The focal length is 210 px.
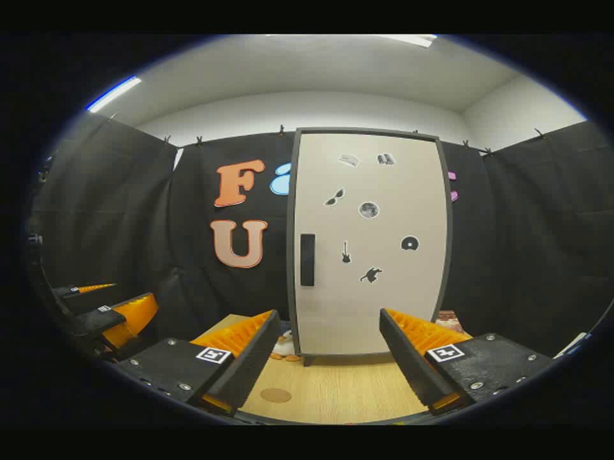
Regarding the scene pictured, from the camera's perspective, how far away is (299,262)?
0.465 metres

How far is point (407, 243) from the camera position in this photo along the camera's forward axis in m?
0.446

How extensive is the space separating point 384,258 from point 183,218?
102.0 cm

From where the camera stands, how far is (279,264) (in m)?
1.031

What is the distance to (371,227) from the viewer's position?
1.500ft

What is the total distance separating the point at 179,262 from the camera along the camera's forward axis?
916mm

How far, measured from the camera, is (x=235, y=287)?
102.8cm

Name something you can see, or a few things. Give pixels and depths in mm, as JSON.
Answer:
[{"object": "cabinet door", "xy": [375, 255], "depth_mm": 455}]

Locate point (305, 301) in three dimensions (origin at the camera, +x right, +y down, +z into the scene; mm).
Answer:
(-7, 195, 467)

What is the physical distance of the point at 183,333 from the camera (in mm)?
858

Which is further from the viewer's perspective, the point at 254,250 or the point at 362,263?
the point at 254,250

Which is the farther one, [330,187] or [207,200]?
[207,200]

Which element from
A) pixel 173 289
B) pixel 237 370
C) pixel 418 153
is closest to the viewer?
pixel 237 370

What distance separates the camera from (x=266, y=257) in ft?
3.392

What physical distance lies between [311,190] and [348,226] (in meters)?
0.132

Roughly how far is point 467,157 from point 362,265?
1231 mm

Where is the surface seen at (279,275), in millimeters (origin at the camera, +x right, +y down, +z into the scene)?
(-144, 263, 1027)

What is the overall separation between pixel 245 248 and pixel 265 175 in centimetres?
45.8
